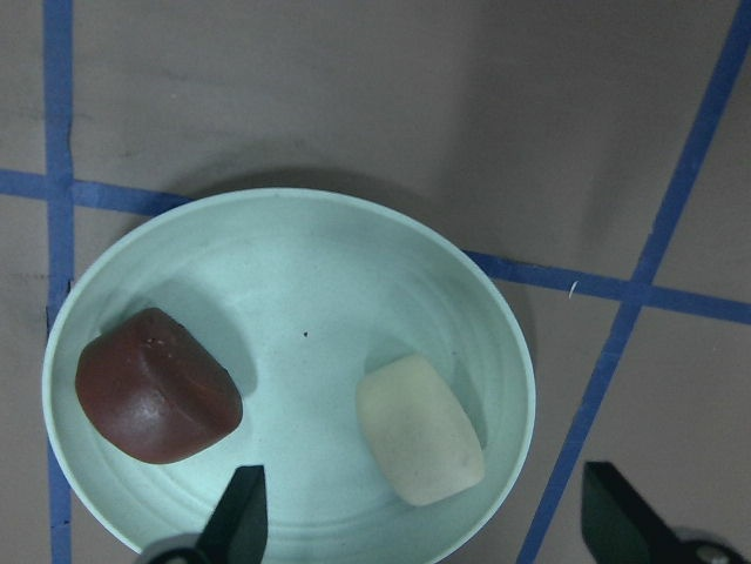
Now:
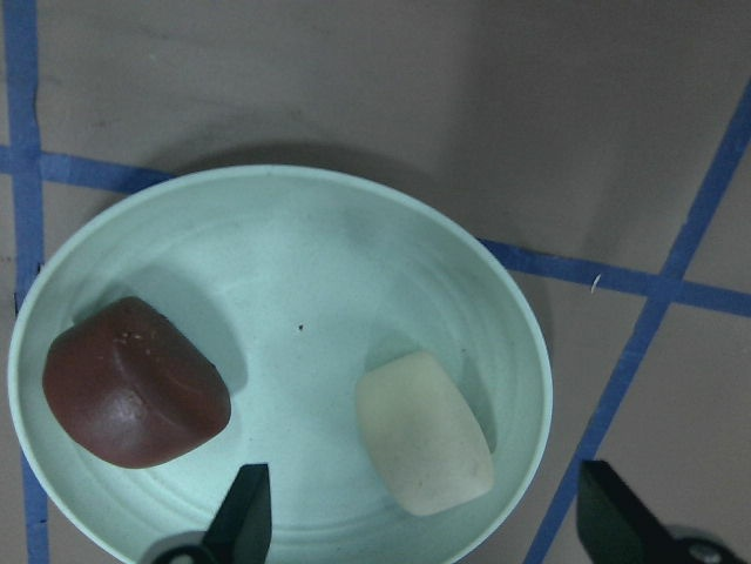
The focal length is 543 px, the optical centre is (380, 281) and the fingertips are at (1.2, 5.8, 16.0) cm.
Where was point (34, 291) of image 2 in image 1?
[68, 304]
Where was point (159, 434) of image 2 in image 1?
[179, 430]
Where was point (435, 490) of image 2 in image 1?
[430, 479]
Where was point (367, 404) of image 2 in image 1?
[367, 403]
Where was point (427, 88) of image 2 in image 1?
[420, 116]
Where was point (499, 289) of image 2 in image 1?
[483, 295]
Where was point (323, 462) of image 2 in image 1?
[327, 460]
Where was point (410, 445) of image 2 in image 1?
[406, 438]
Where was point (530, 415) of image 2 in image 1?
[517, 412]
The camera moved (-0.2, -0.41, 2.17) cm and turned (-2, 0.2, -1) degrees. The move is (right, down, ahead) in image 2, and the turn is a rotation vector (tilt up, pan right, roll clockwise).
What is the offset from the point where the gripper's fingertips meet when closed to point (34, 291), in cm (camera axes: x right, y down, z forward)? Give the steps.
In image 1: (68, 304)
Lens distortion: small
With the camera's turn undone = (68, 304) rotated by (2, -0.2, 1) degrees = (66, 280)
Disparity in x = 66 - 34 = 32 px
Pixels from centre = 66 - 380 = -314 px
Depth = (focal length * move right - pixels from centre * move ahead) / disparity = (543 * (-0.2) - (-314) * 2.17) / 32 = (-108.6 - (-681.38)) / 32 = 572.78 / 32 = 17.9 cm
Right of the camera = (x - centre x) * depth / focal length = (34 - 380) * 17.9 / 543 = -11.4 cm
Down from the camera = (y - centre y) * depth / focal length = (291 - 281) * 17.9 / 543 = 0.3 cm
From the fingertips = (right, down, depth) - fingertips = (-11.4, 0.3, 17.9) - (1.2, 5.8, 16.0) = (-12.6, -5.5, 1.9) cm
Between the fingers? no
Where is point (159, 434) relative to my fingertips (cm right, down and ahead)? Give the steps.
In image 1: (179, 430)
Lens distortion: small
With the camera's turn undone = (179, 430) rotated by (2, -0.2, 1) degrees = (176, 406)
Disparity in y = 406 - 434 = -28 px
Pixels from centre = 406 - 281 = 125 px
Depth = (focal length * move down - pixels from centre * move ahead) / disparity = (543 * (-0.41) - 125 * 2.17) / (-28) = (-222.63 - 271.25) / (-28) = -493.88 / (-28) = 17.6 cm
Right of the camera = (x - centre x) * depth / focal length = (159 - 380) * 17.6 / 543 = -7.2 cm
Down from the camera = (y - centre y) * depth / focal length = (434 - 281) * 17.6 / 543 = 5.0 cm
From the fingertips = (right, down, depth) - fingertips = (-7.2, 5.0, 17.6) - (1.2, 5.8, 16.0) = (-8.4, -0.8, 1.6) cm
Between the fingers? no
